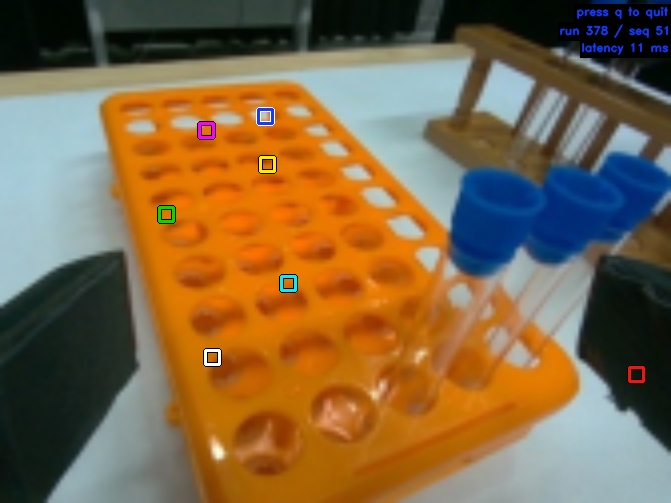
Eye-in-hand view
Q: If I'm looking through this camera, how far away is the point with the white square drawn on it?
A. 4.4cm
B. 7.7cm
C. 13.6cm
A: C
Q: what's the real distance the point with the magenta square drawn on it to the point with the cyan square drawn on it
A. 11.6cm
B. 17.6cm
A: A
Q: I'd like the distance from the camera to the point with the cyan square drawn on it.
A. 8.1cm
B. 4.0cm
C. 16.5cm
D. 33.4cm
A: C
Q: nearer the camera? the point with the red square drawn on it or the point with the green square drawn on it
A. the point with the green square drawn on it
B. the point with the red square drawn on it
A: B
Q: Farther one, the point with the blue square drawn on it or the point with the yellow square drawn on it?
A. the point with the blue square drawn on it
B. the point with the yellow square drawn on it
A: A
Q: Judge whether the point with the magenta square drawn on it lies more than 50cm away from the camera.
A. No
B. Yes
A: A
